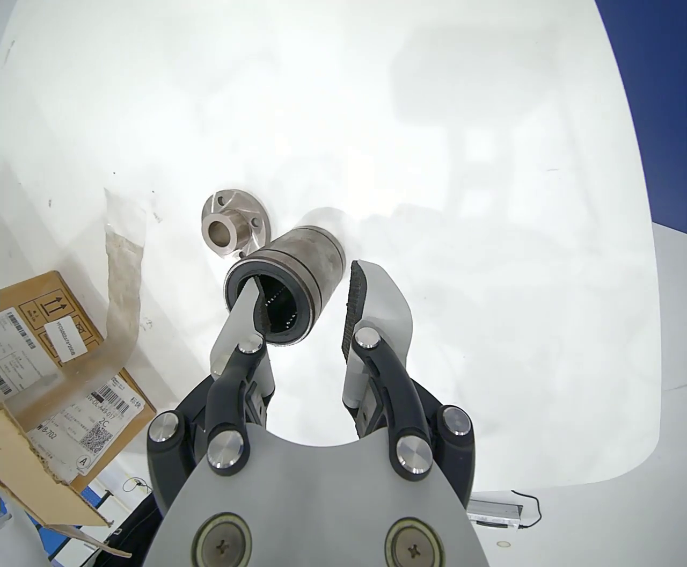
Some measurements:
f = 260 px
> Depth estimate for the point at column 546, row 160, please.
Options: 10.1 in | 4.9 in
4.9 in
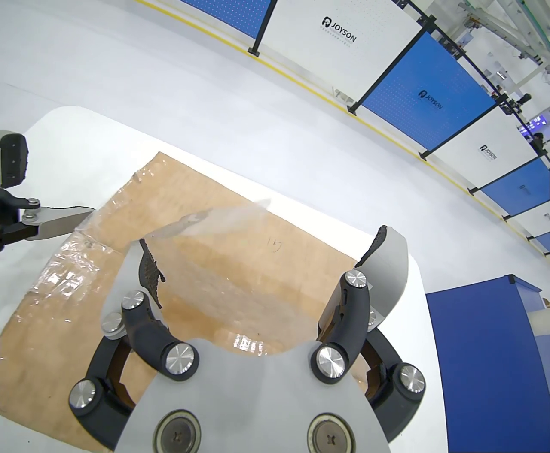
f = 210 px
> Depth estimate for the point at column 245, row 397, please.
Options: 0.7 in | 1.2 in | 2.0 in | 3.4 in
2.0 in
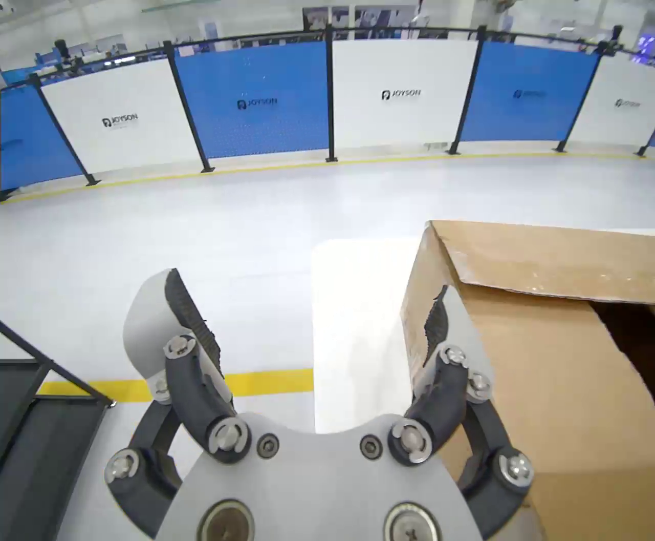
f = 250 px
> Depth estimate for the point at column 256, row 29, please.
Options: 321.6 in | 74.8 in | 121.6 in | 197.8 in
121.6 in
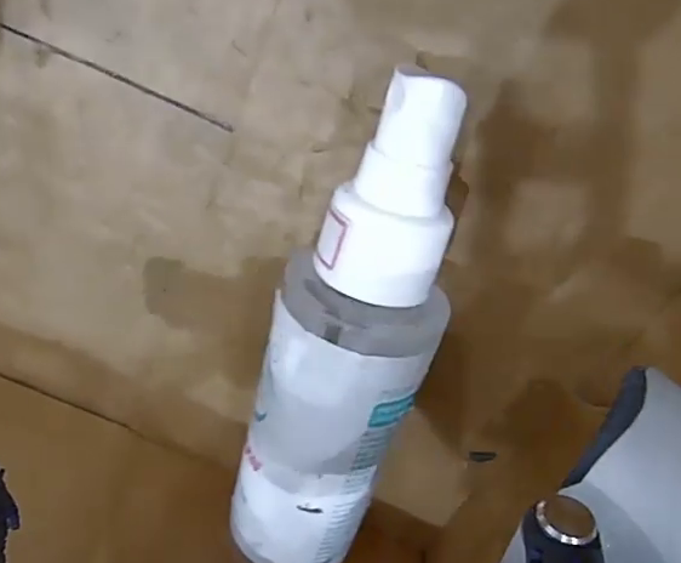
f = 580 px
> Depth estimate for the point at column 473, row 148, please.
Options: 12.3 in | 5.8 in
5.8 in
